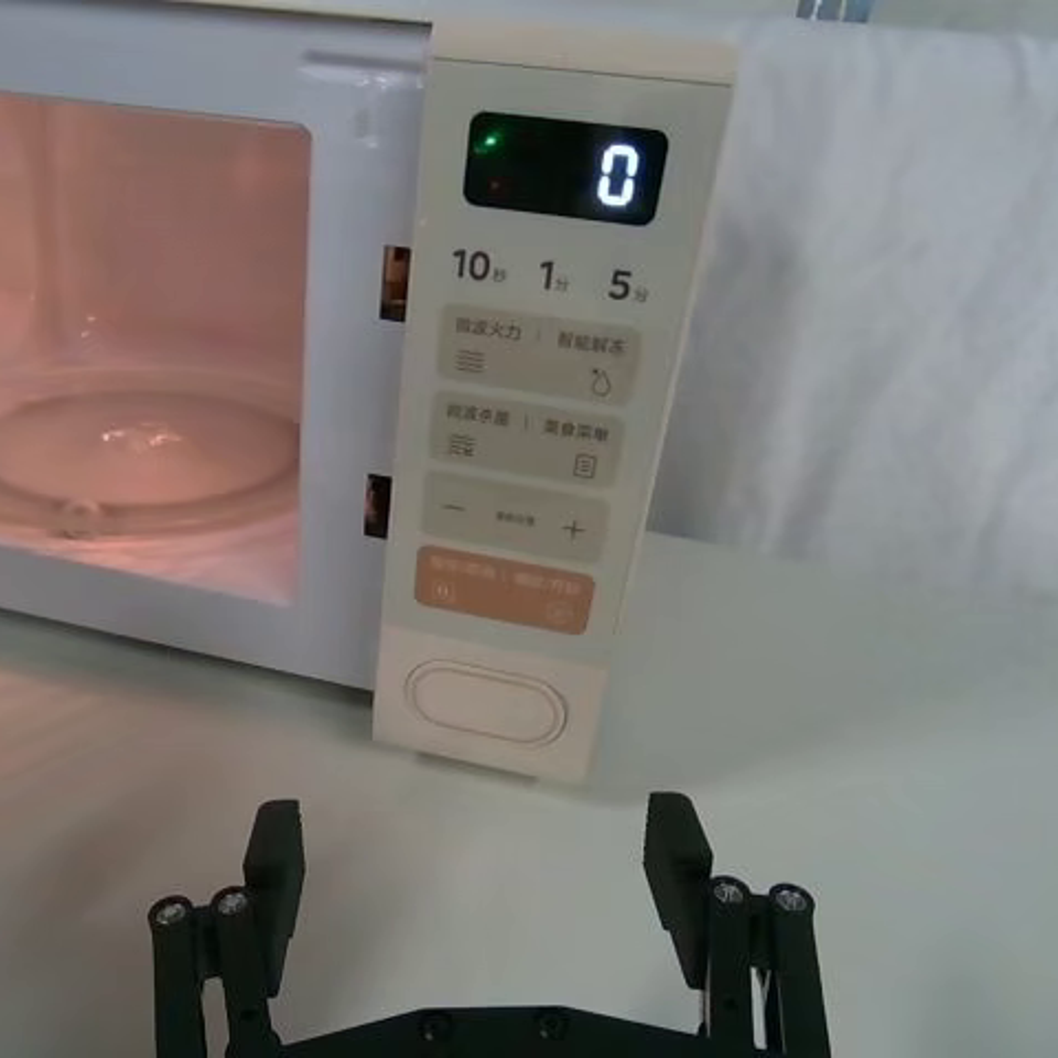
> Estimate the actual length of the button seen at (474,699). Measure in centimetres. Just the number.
5.8
